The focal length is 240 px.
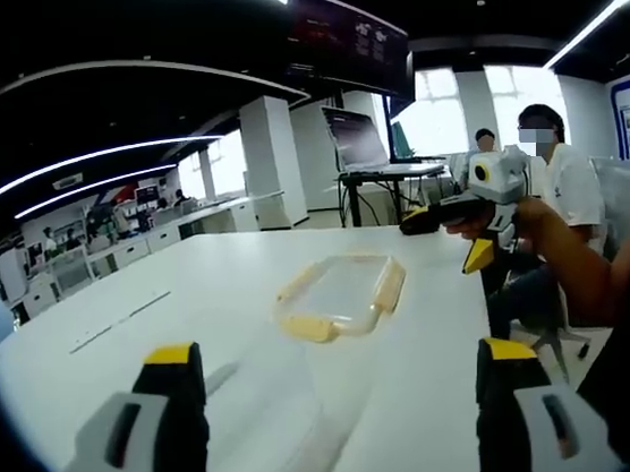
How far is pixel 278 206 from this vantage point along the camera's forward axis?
170.18 inches

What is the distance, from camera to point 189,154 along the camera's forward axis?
5757 mm

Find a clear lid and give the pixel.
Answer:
(339,292)

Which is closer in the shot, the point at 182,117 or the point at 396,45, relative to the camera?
the point at 396,45

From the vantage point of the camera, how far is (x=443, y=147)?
3.730 meters

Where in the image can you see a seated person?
[560,190]

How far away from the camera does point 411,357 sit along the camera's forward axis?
0.188 m

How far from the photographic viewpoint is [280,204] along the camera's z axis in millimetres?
4290

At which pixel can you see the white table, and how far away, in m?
[175, 303], 0.395 m

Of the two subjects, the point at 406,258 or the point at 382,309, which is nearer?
the point at 382,309

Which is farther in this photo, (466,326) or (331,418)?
(466,326)

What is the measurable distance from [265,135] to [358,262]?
4.235 meters

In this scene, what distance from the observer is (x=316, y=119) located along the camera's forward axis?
4716 mm

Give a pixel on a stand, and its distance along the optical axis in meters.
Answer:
(377, 176), 0.656 meters

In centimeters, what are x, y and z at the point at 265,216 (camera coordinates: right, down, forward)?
(-95.2, -36.8, 453.3)

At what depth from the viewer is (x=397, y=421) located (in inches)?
5.03

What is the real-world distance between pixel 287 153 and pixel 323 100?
1.481 meters

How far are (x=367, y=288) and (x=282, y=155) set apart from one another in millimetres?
4309

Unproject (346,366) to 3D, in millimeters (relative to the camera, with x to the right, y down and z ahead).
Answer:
(27, 123, 200)

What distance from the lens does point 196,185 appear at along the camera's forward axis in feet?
19.243

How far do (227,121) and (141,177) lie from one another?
9.752 ft
